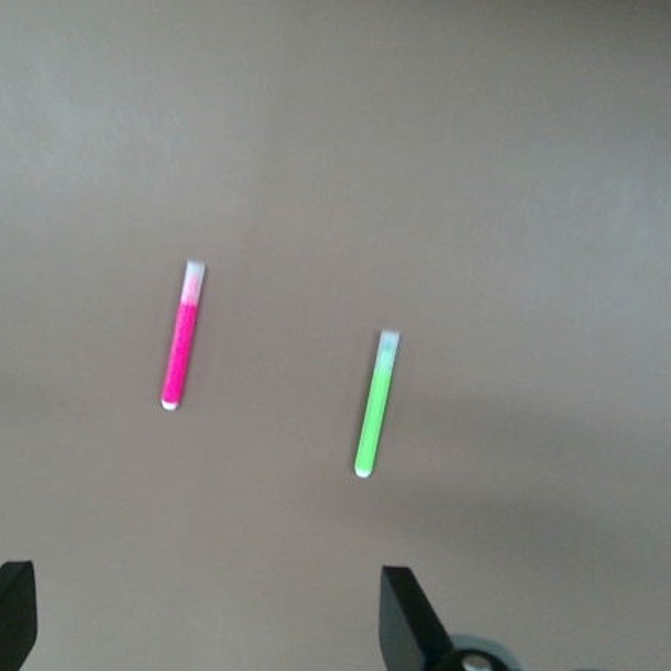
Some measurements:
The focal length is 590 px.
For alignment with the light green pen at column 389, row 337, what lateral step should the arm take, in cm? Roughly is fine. right 13 cm
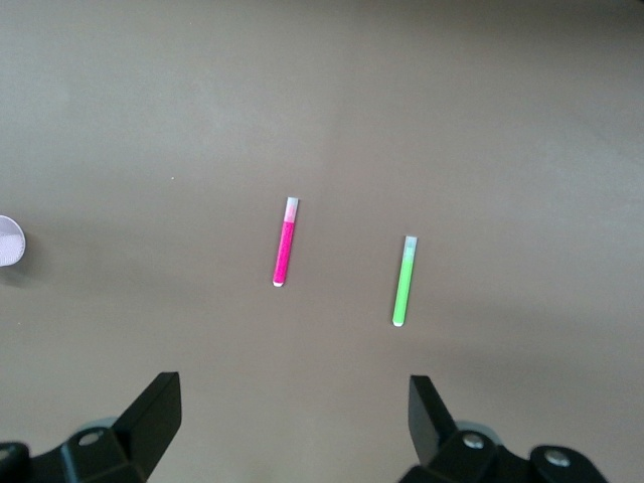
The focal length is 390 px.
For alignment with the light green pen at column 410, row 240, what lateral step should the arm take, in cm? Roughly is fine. right 14 cm
